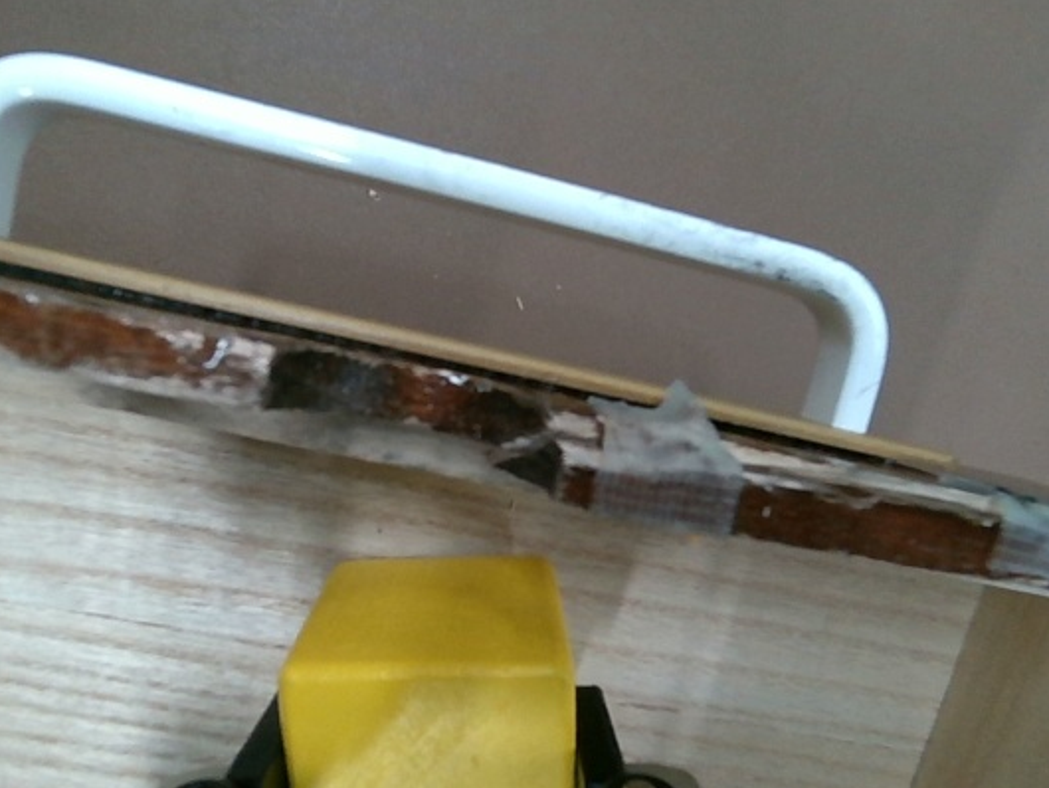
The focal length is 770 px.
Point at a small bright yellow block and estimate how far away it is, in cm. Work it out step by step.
Pixel: (426, 727)
Edge pixels: (284, 737), (575, 734)
Span in pixels = √((575 − 284)² + (737 − 734)²) = 291 px
Real span ≈ 4.9 cm
Depth = focal length × real span ÷ span in pixels = 770 × 4.9 ÷ 291 = 13.0 cm
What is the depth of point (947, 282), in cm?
28.8
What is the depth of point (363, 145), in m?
0.119
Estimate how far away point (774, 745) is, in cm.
19.3
